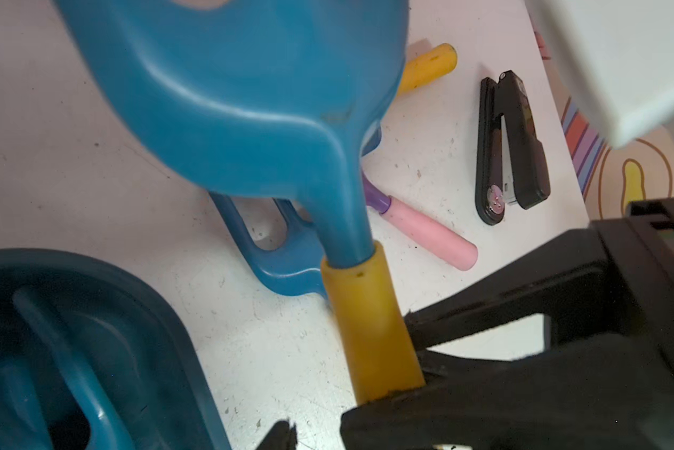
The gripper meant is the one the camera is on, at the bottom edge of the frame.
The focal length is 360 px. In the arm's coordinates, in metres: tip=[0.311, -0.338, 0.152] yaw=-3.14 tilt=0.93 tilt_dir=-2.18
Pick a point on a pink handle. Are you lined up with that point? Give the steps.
Pink handle: pixel (420, 227)
Going straight down, the gripper lands at: (381, 441)
Gap right in the image ≈ 0.133 m
Gap up in the image ≈ 0.107 m
Image right, in the arm's axes = (cos(yaw), sin(yaw)) = (cos(-3.14), sin(-3.14)) = (-1.000, -0.002)
Image up, in the arm's axes = (-sin(yaw), cos(yaw)) = (0.002, -1.000)
Move = gap right × image right + gap up × image up = 0.133 × (-1.000, -0.002) + 0.107 × (0.002, -1.000) = (-0.133, -0.107) m
Goal = tip + move = (0.311, -0.338) + (-0.133, -0.107) = (0.178, -0.445) m
Distance to move = √((-0.133)² + (-0.107)²) = 0.171 m
Lined up (within 0.02 m)? 0.171 ≥ 0.02, so no
